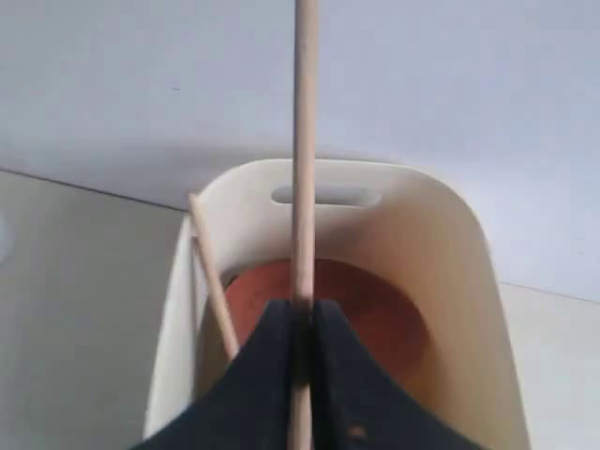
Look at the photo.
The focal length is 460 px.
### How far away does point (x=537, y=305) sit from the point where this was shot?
41.3 centimetres

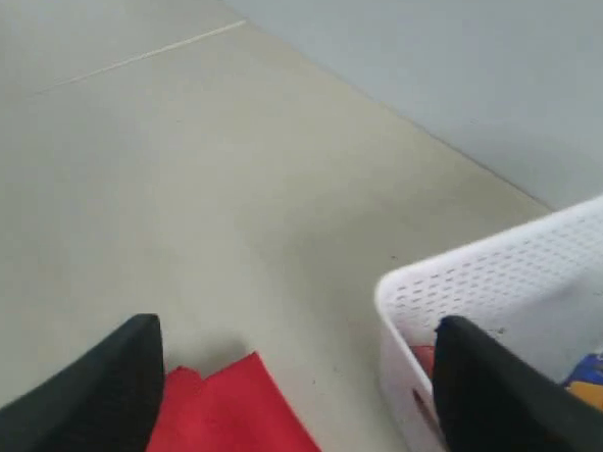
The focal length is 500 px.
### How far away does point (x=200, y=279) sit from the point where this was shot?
35.9 centimetres

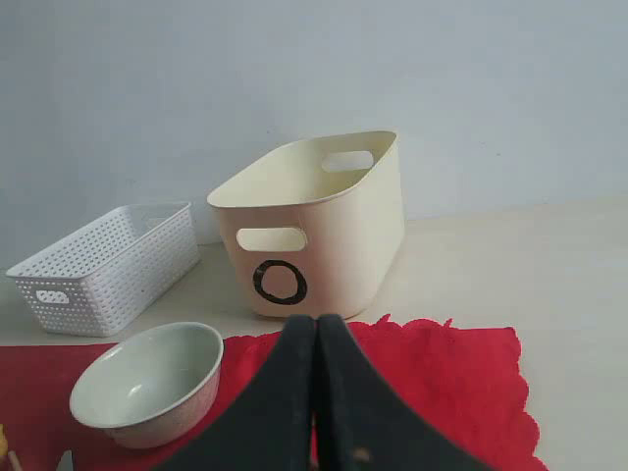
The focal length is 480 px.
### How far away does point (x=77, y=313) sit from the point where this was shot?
57.0 centimetres

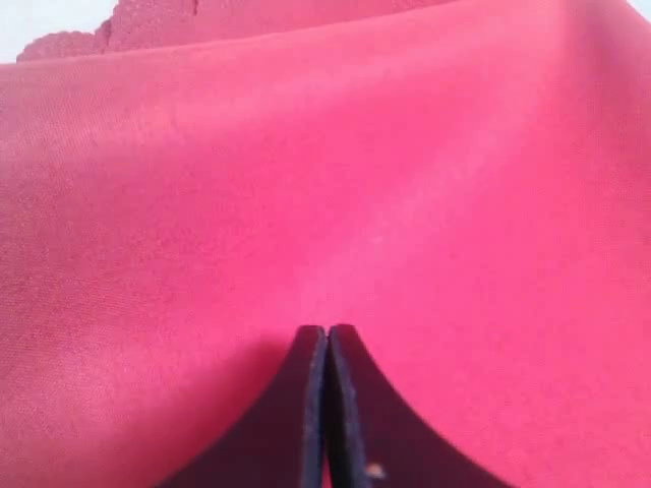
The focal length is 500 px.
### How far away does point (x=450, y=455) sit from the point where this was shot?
6.8 centimetres

